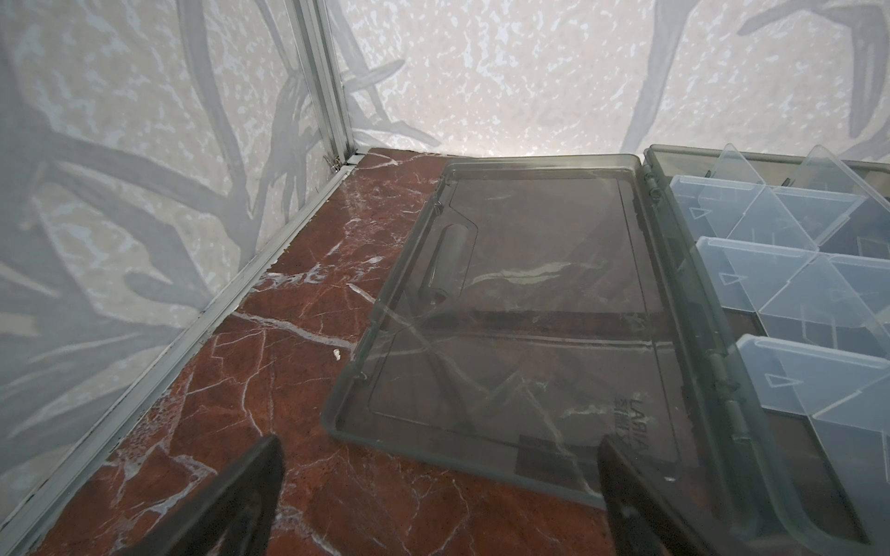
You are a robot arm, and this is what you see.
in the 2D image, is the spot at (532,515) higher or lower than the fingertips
lower
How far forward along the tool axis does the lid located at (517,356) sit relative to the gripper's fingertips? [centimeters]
10.5
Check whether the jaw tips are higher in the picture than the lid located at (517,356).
no
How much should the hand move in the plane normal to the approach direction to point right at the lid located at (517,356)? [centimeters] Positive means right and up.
(5.2, -5.2)
